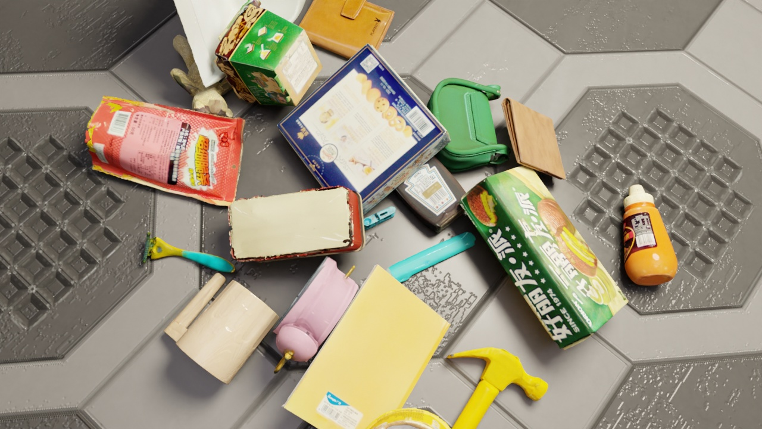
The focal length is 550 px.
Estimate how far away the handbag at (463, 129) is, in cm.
81.8
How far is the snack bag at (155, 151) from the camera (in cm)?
77.5
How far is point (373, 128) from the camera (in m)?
0.758
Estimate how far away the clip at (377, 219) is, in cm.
78.9
